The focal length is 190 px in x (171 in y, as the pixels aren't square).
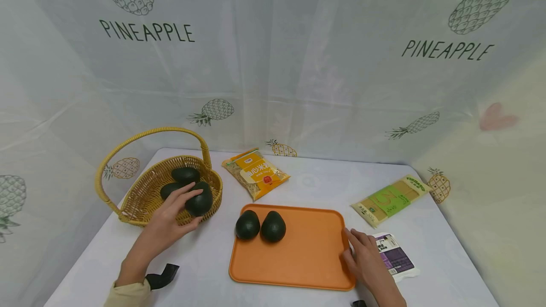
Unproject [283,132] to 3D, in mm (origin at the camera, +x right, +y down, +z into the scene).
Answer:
(37, -79, 658)

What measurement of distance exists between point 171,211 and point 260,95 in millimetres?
375

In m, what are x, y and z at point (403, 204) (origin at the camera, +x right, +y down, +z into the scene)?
(0.407, 0.177, 0.603)

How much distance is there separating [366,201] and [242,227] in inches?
15.33

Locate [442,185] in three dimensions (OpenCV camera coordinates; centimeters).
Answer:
(56.9, 11.9, 65.0)

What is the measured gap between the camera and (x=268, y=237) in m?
0.497

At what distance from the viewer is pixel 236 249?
498 mm

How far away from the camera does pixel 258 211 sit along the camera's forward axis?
557 millimetres

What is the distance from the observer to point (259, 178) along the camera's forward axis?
62.4 centimetres

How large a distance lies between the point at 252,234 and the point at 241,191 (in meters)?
0.165

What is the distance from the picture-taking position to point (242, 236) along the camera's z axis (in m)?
0.501

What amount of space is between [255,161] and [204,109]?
0.249 metres

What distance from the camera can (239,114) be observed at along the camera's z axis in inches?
23.56

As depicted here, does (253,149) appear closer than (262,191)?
No

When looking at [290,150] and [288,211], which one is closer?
[288,211]

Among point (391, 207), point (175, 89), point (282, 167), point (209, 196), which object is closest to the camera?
point (209, 196)

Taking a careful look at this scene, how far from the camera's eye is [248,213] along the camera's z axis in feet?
1.780

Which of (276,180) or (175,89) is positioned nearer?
(175,89)

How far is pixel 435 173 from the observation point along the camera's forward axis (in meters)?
0.664

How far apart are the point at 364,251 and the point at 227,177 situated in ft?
1.534

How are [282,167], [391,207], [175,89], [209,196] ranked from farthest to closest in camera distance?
1. [282,167]
2. [391,207]
3. [175,89]
4. [209,196]

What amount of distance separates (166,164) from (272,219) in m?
0.382

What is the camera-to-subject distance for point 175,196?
1.345 feet
